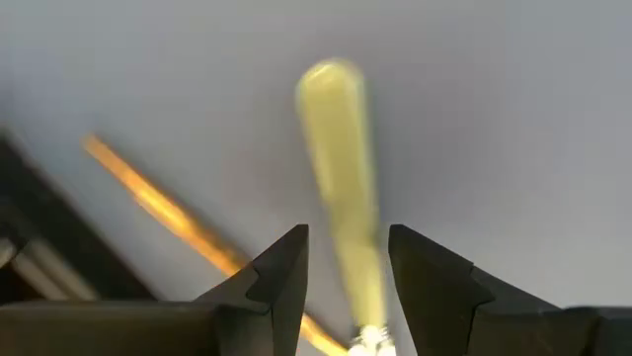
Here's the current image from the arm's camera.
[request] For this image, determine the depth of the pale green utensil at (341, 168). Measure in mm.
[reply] 110 mm.
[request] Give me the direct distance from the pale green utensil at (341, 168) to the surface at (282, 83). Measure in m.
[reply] 0.035 m.
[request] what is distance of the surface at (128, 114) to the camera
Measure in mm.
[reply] 119 mm.
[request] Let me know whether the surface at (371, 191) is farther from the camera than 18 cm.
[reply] No.
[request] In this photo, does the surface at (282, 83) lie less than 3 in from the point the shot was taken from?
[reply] No.
